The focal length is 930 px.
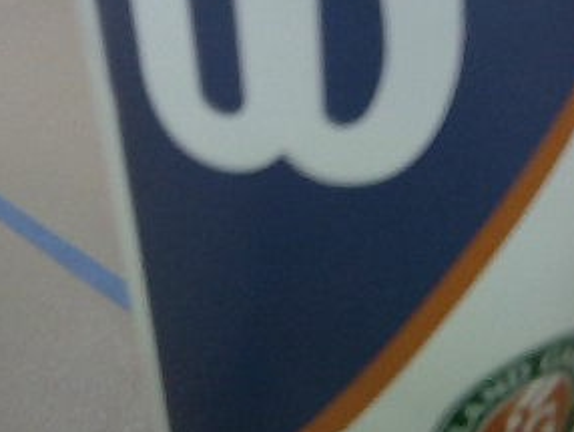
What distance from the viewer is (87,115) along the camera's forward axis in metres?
0.447

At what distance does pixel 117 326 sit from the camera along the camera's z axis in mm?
328

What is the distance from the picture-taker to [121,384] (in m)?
0.305

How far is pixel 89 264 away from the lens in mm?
356

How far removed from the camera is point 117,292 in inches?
13.49

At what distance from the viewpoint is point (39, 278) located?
35.1 cm

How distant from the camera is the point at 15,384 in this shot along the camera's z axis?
30.7 centimetres
